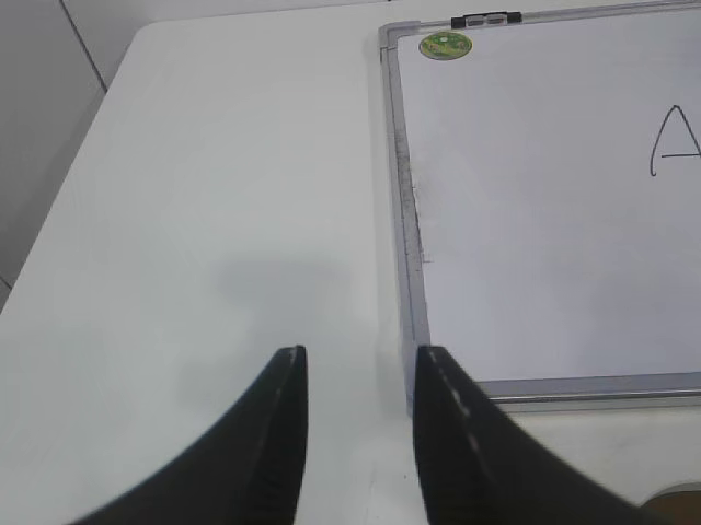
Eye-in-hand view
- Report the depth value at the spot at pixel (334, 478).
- 313 mm
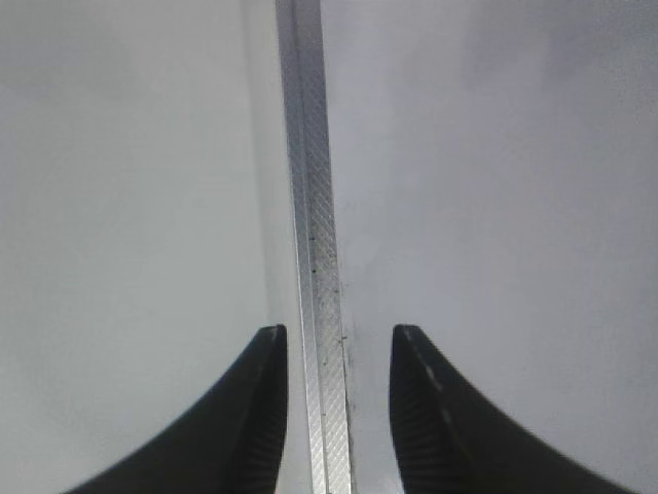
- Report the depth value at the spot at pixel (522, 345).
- 233 mm
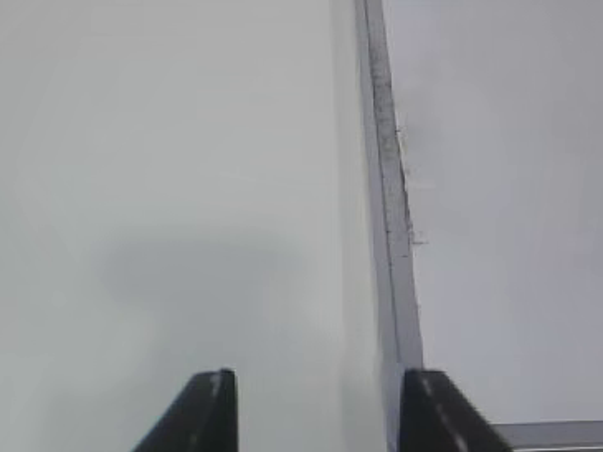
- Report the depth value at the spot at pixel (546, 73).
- 472 mm
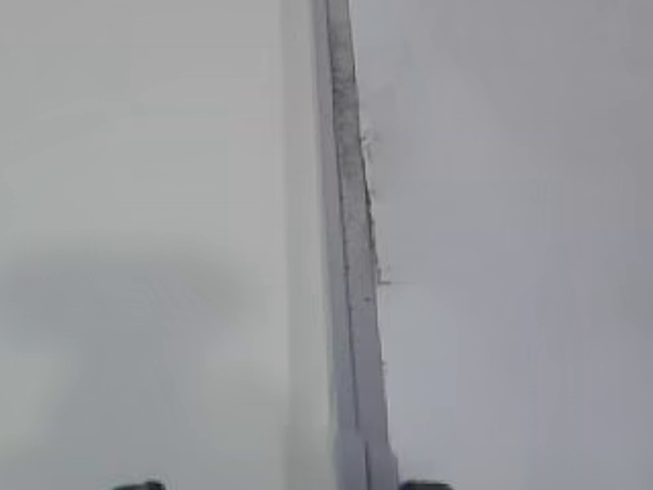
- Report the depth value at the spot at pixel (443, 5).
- 505 mm
